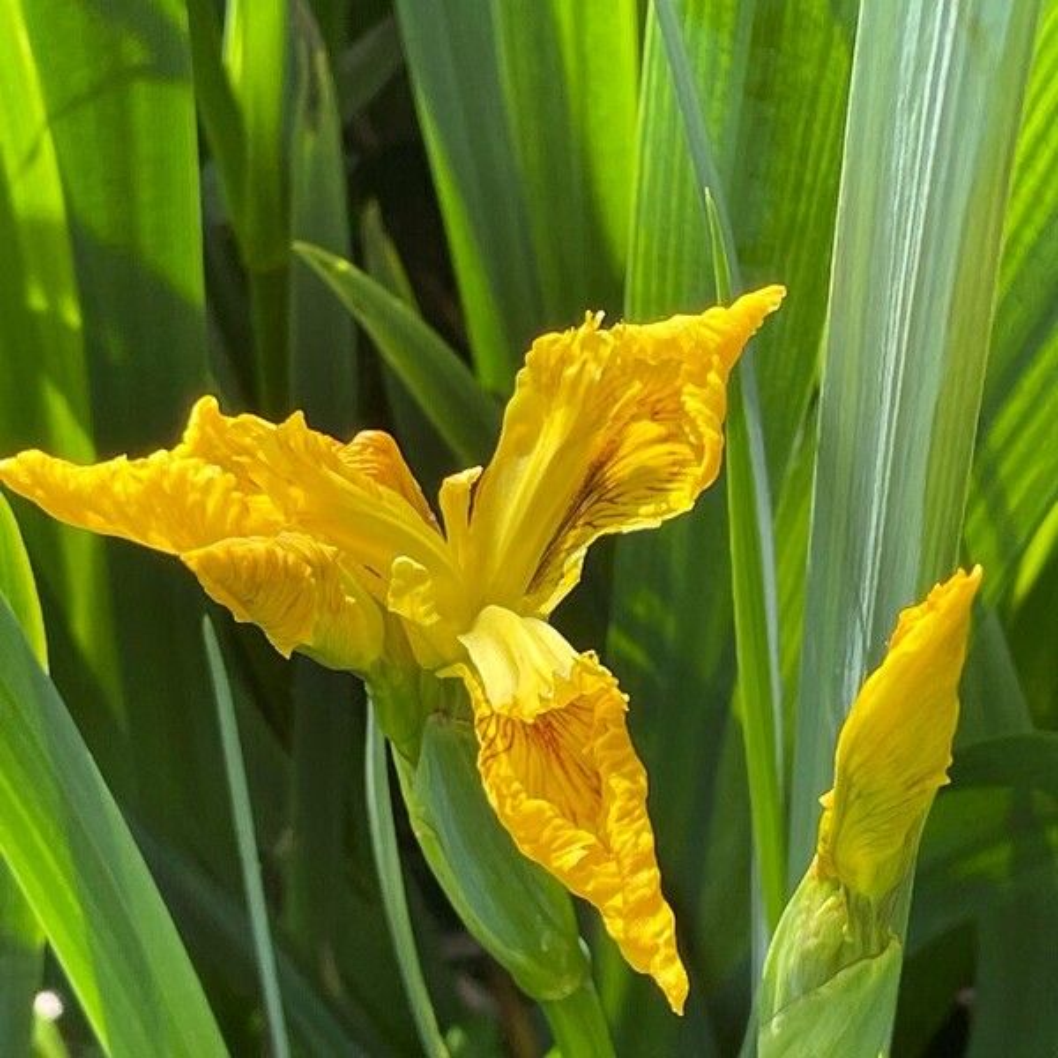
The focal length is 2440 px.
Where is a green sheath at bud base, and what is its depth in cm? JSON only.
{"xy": [491, 866], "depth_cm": 39.0}
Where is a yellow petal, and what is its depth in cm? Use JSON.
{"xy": [572, 783], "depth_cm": 36.5}
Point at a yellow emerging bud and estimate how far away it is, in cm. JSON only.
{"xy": [898, 746], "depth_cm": 34.9}
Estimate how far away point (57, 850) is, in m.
0.379
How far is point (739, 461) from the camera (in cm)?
39.6
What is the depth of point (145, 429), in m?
0.533
